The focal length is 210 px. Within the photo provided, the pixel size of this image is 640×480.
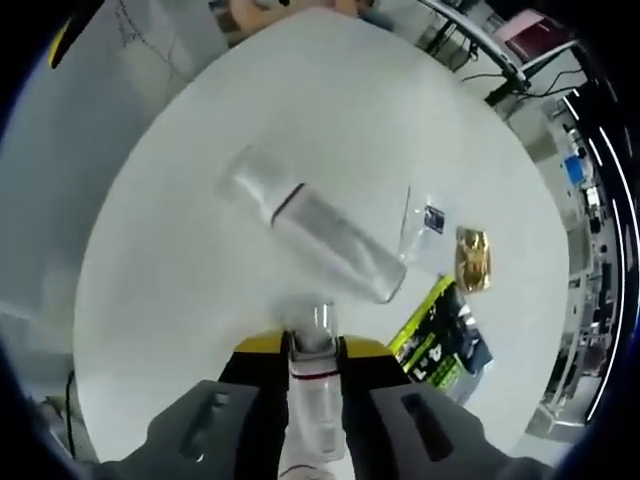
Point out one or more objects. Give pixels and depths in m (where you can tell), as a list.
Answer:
- small clear sachet (424,222)
- larger clear bottle (319,227)
- white table (170,250): 0.117 m
- gold foil packet (471,257): 0.171 m
- small clear bottle (313,384)

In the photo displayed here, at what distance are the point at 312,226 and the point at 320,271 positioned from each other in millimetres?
39

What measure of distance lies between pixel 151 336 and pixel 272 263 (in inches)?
4.10

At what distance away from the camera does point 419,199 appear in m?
0.167

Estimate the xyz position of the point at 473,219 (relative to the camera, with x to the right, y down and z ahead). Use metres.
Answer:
(0.171, -0.024, 0.184)

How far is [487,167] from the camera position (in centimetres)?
21.5

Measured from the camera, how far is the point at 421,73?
22.4 cm

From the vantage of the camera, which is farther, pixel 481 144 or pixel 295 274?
pixel 481 144

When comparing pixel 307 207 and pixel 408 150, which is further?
pixel 408 150

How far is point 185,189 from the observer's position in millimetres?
125

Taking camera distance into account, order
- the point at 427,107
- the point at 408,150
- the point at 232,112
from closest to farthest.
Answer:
the point at 232,112
the point at 408,150
the point at 427,107

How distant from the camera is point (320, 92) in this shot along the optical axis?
16.5cm

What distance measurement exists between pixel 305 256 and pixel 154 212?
11.3cm

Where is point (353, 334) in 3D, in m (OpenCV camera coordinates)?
(0.026, 0.064, 0.135)

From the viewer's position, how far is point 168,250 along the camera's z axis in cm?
11.6

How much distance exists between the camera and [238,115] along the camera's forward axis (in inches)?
5.62

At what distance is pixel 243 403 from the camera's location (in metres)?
0.048
